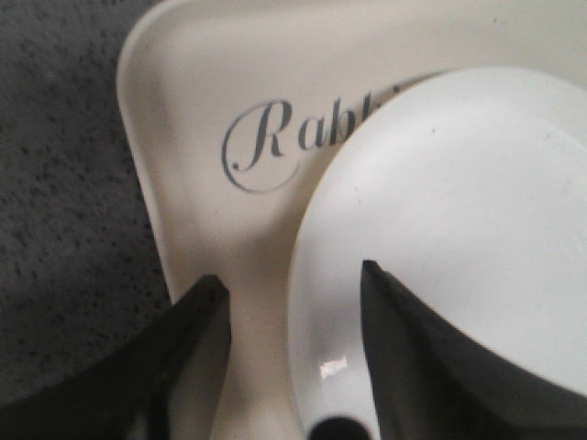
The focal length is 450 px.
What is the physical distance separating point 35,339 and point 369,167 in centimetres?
12.3

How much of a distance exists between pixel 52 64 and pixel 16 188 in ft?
0.14

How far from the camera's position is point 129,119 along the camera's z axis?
0.14m

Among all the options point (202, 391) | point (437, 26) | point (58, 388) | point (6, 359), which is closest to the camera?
point (58, 388)

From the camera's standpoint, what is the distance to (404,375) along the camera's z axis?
92 millimetres

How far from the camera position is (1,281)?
139 millimetres

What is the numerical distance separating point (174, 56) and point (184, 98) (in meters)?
0.01

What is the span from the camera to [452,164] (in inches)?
7.22

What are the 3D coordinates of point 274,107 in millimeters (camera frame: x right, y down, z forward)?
(-7, -34, 167)

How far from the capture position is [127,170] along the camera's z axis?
152 millimetres

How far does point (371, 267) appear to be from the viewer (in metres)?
0.13

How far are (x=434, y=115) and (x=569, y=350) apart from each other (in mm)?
113

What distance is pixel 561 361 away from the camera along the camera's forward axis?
7.30 inches

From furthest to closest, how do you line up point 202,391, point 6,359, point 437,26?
point 437,26 > point 6,359 > point 202,391

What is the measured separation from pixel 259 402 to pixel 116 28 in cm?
13.8

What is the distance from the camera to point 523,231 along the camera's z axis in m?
0.19

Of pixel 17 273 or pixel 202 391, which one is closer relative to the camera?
pixel 202 391

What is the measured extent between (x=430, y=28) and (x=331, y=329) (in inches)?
4.97

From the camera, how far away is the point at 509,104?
18.7cm

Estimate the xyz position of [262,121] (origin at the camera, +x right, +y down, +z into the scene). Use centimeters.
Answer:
(-1.2, -2.9, 16.5)

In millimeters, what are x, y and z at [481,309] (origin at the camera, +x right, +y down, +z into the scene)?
(74, 44, 179)

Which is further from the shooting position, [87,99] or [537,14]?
[537,14]

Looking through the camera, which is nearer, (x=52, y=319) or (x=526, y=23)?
(x=52, y=319)
